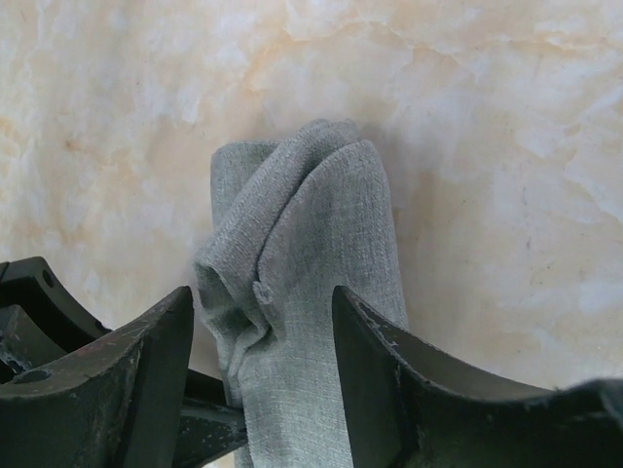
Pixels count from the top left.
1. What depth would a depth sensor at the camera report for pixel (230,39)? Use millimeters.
212
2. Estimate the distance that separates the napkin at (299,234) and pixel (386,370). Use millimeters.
77
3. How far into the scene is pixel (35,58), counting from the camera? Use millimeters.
281
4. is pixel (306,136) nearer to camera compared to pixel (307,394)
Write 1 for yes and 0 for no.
1
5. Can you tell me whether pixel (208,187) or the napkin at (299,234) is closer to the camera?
napkin at (299,234)
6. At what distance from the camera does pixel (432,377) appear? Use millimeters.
75
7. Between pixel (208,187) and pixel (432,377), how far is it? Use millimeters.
169
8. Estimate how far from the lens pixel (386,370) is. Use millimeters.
84
